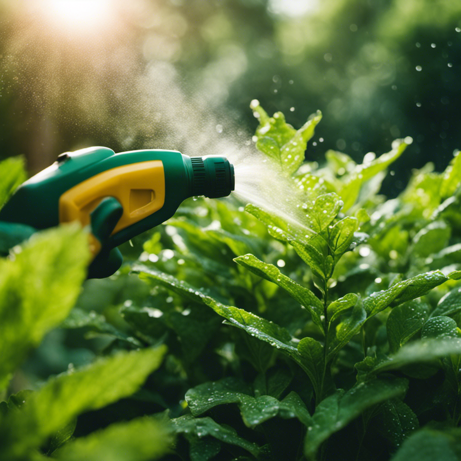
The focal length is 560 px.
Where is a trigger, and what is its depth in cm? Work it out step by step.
Pixel: (106, 217)
Endpoints: (97, 237), (114, 198)
Size in pixels = √((114 − 97)² + (237 − 198)²) = 43 px
True size ≈ 3.9 cm
Distance from the camera = focal length × true size / size in pixels = 560 × 3.9 / 43 = 50.8 cm
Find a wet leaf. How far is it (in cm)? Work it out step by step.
Pixel: (285, 285)
Endpoints: (244, 255), (322, 312)
Size in pixels = √((322 − 244)² + (312 − 255)²) = 97 px
True size ≈ 8.8 cm
Distance from the camera = focal length × true size / size in pixels = 560 × 8.8 / 97 = 50.8 cm
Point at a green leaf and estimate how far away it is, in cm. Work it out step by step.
Pixel: (228, 312)
Endpoints: (135, 266), (296, 350)
Size in pixels = √((296 − 135)² + (350 − 266)²) = 182 px
True size ≈ 16.8 cm
Distance from the camera = focal length × true size / size in pixels = 560 × 16.8 / 182 = 51.7 cm
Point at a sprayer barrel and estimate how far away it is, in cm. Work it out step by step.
Pixel: (211, 176)
Endpoints: (190, 169), (234, 184)
Size in pixels = √((234 − 190)² + (184 − 169)²) = 46 px
True size ≈ 4.8 cm
Distance from the camera = focal length × true size / size in pixels = 560 × 4.8 / 46 = 58.4 cm
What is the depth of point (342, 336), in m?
0.50
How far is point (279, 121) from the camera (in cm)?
61.8
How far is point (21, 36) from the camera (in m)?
0.69
